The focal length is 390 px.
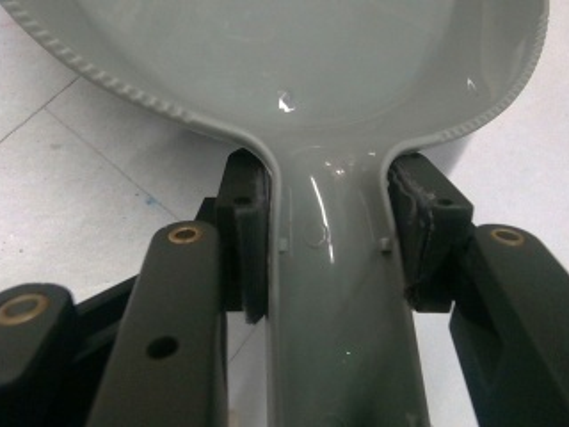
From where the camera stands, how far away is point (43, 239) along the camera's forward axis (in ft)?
0.37

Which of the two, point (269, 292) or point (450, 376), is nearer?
point (269, 292)

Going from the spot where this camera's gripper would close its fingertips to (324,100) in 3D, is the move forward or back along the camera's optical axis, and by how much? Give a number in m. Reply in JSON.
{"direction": "forward", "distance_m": 0.023}

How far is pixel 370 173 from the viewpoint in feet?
0.32

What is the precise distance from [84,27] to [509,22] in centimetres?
13.8

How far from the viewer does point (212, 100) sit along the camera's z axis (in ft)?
0.40

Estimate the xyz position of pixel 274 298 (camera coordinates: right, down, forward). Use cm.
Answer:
(-0.2, 1.9, 8.5)

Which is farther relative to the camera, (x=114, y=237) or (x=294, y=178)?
(x=114, y=237)

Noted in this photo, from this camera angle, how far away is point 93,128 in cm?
12.2

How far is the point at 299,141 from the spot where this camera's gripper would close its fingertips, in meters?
0.02

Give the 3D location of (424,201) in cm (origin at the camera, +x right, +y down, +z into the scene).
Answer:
(2.9, -0.2, 8.0)

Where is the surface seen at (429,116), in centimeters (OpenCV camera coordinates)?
(4.6, -3.0, 11.9)

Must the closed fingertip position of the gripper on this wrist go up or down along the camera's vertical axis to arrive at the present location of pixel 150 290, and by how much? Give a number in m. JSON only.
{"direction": "down", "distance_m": 0.017}

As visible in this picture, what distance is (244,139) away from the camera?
0.308 feet

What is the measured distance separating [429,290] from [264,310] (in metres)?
0.04

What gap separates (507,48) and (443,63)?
0.02 m

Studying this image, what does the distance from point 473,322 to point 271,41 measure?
0.350ft

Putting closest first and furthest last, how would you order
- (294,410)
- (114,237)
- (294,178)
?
(294,410) → (294,178) → (114,237)

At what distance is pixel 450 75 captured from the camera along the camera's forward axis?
0.440 ft

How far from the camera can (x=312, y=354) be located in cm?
8.1

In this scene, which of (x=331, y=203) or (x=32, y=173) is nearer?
(x=331, y=203)

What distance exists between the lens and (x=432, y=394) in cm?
12.9

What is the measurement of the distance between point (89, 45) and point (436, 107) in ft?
0.33

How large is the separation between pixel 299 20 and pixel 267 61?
0.072 feet

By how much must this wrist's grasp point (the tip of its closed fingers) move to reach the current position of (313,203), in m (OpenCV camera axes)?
(-0.002, 0.002, -0.014)

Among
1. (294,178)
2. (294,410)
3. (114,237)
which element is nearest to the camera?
(294,410)

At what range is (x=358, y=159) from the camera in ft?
0.33
